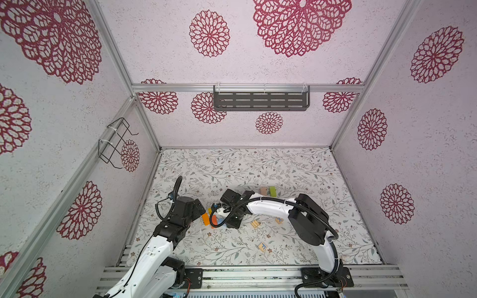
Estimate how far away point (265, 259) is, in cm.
80.5
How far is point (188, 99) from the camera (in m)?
1.013
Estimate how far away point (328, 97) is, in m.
1.015
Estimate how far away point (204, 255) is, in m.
0.814
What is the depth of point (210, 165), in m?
1.150
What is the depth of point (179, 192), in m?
1.025
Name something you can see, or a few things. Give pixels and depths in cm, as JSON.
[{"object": "blue picture cube block", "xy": [262, 246], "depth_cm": 82.5}, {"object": "striped wooden cube block", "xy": [254, 224], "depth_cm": 89.3}]
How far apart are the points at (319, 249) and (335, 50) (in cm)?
84.3
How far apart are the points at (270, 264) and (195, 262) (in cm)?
32.1
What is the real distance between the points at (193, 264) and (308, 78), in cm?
102.8
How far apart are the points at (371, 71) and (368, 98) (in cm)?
13.2
